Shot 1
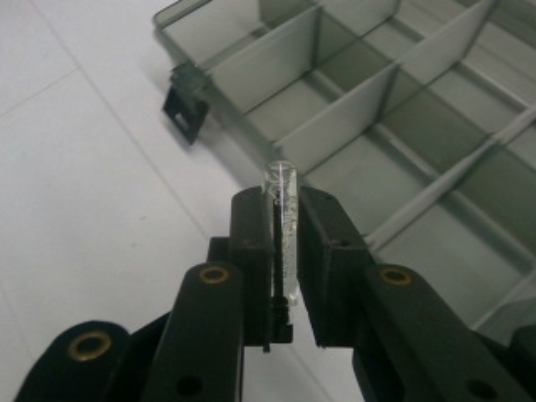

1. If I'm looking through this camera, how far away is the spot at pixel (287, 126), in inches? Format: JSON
{"result_in": 7.5}
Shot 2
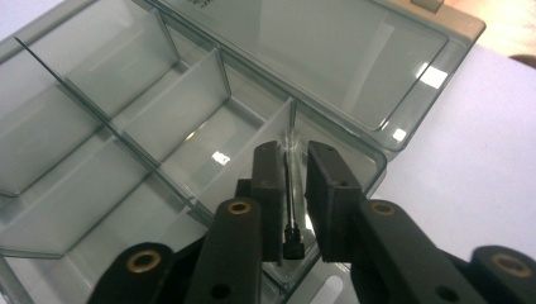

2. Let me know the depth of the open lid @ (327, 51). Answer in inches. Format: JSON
{"result_in": 7.3}
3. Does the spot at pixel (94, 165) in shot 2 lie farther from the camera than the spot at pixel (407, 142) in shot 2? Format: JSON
{"result": false}
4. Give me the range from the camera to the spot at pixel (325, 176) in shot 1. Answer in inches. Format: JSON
{"result_in": 7.0}
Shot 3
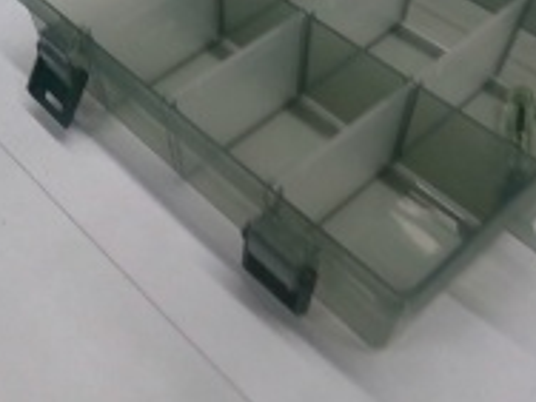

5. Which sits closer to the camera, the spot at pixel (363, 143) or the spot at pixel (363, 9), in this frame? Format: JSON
{"result": "spot at pixel (363, 143)"}
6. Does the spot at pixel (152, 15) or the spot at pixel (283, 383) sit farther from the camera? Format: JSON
{"result": "spot at pixel (152, 15)"}
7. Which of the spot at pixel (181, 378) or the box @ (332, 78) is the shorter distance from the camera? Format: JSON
{"result": "spot at pixel (181, 378)"}
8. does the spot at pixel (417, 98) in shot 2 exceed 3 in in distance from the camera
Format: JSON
{"result": true}
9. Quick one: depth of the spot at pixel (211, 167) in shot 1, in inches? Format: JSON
{"result_in": 7.3}
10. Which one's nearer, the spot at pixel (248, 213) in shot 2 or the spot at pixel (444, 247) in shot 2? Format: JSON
{"result": "spot at pixel (248, 213) in shot 2"}
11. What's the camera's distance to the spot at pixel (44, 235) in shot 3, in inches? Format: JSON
{"result_in": 8.6}
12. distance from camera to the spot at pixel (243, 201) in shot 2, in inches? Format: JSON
{"result_in": 2.9}
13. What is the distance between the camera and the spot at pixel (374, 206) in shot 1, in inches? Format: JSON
{"result_in": 6.7}
